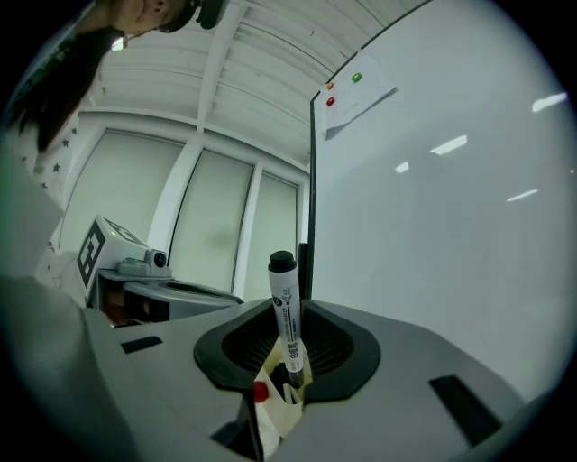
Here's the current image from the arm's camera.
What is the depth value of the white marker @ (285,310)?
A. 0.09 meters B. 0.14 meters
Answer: A
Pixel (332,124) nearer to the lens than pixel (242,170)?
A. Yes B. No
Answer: A
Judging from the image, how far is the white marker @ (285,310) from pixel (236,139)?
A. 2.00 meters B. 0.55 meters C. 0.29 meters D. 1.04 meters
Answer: A
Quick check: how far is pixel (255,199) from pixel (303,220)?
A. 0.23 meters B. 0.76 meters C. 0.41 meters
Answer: B
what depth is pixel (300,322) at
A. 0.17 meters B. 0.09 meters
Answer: B
